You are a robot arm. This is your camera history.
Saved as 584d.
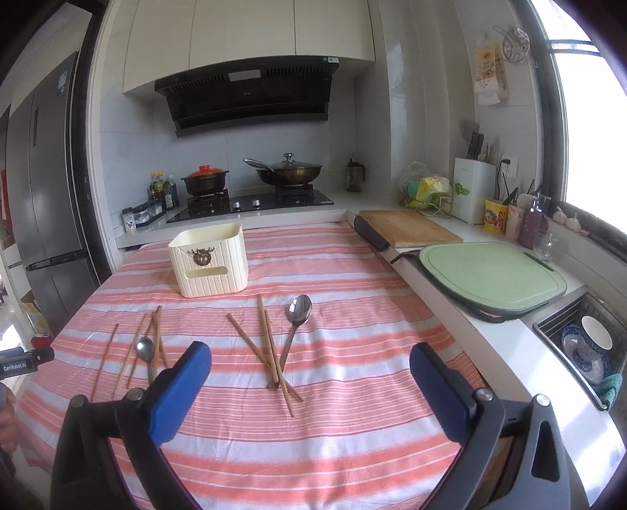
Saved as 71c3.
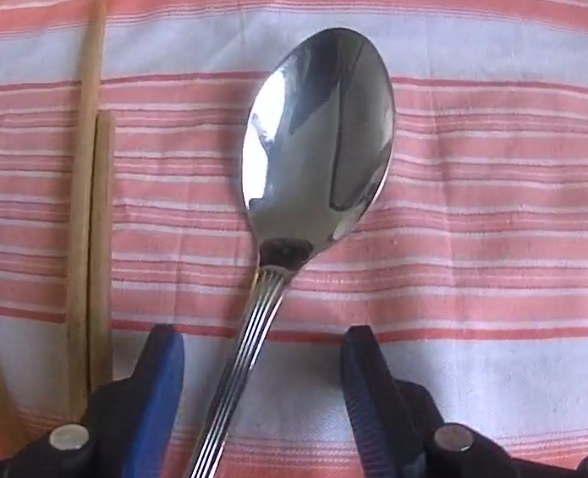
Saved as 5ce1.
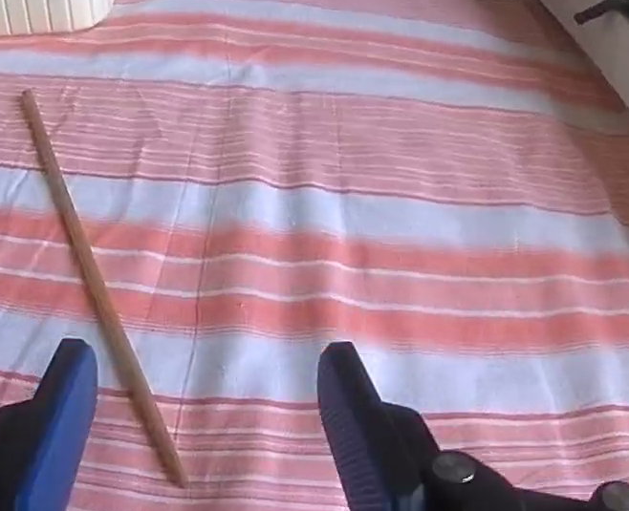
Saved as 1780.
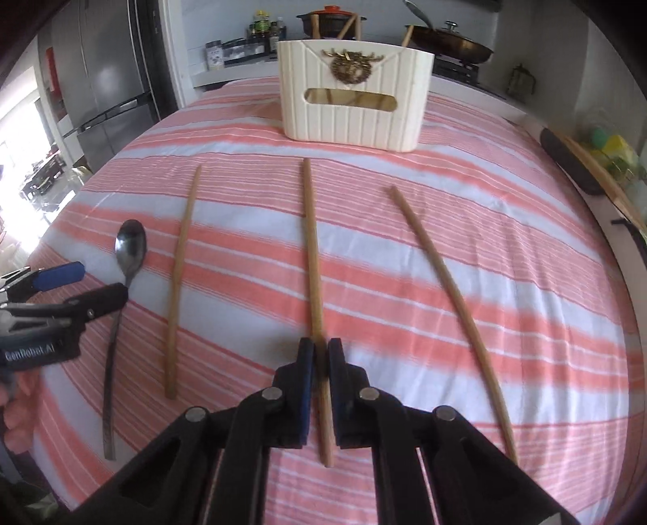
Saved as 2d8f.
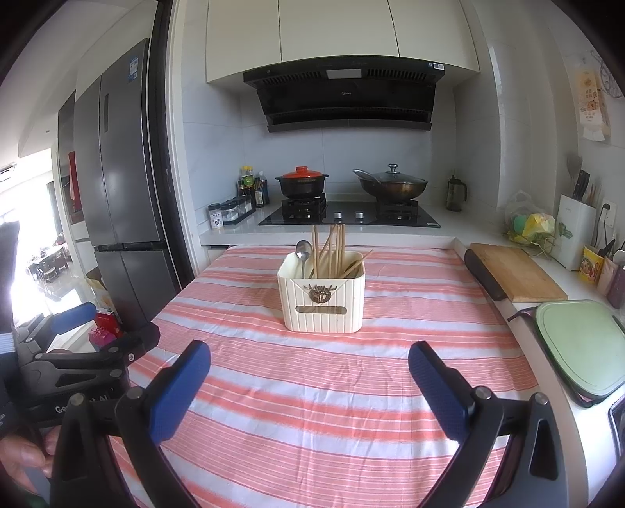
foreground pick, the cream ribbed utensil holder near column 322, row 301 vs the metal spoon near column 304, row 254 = the cream ribbed utensil holder
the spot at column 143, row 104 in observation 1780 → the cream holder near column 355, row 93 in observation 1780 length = 92 centimetres
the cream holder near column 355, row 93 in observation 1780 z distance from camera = 20 centimetres
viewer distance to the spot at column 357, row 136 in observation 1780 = 24 centimetres
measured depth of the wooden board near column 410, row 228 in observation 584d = 63 centimetres
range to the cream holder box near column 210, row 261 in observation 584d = 47 centimetres
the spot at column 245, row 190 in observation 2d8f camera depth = 126 centimetres
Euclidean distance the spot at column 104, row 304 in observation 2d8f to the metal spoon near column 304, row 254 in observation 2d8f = 196 centimetres
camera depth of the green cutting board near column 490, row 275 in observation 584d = 39 centimetres
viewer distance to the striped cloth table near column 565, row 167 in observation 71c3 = 14 centimetres
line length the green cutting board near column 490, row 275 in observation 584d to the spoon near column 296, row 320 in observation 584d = 40 centimetres
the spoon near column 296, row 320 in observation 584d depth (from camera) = 42 centimetres
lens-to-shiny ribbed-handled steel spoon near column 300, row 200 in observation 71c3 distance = 13 centimetres
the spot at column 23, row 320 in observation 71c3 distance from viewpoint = 13 centimetres
